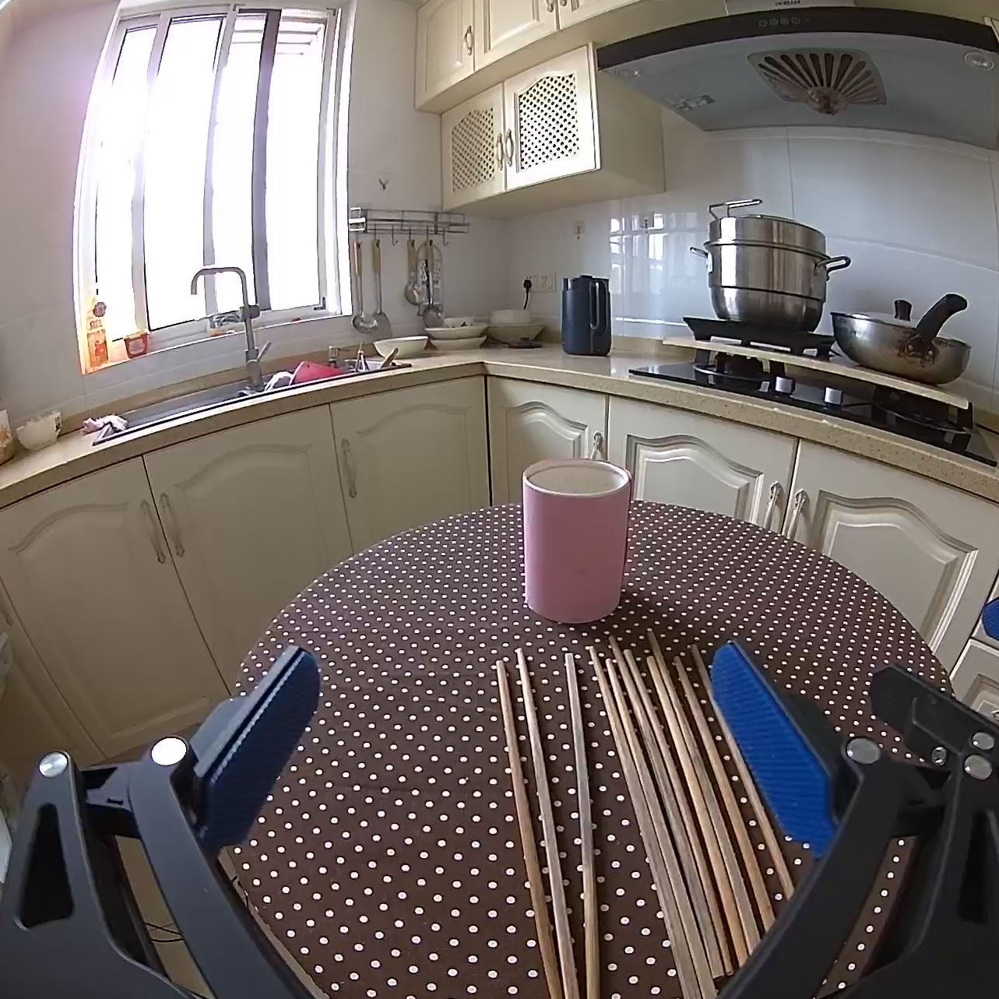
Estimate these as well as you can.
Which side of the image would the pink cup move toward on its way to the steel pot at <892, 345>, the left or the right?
Right.
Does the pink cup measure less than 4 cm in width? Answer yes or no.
No.
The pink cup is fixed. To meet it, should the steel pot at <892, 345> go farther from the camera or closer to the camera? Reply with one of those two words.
Closer.
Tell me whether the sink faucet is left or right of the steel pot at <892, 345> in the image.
Left.
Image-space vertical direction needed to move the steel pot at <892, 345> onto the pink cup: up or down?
Down.
